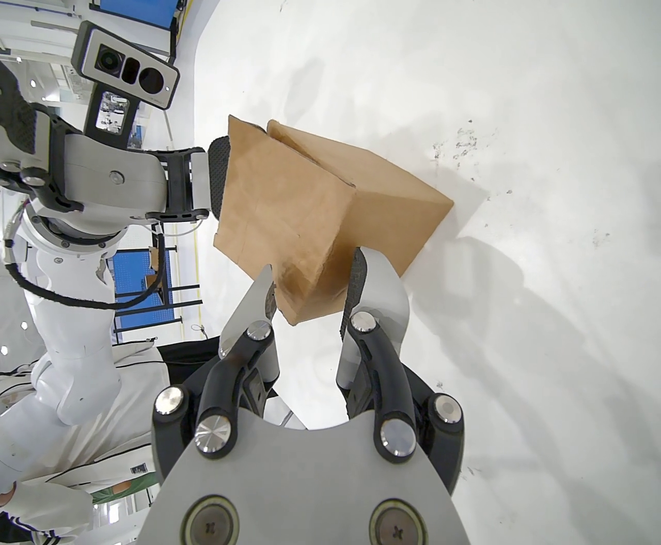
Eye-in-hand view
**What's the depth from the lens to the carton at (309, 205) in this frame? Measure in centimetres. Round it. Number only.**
12

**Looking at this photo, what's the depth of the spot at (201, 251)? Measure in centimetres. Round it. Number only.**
58

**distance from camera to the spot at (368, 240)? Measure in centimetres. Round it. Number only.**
12

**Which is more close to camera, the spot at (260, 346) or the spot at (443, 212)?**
spot at (260, 346)

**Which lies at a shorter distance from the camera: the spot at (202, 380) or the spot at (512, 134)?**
spot at (202, 380)

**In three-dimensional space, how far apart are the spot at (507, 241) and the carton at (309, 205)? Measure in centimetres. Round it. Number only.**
10

